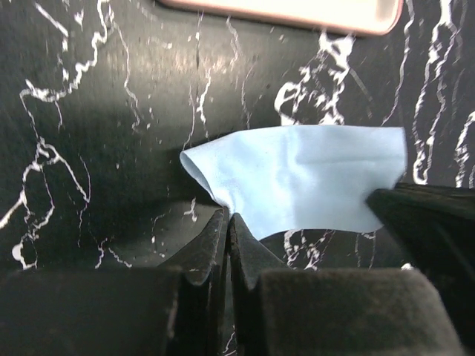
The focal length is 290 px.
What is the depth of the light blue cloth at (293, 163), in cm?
17.8
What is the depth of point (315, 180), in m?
0.17
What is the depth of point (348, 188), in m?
0.17
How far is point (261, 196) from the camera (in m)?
0.17
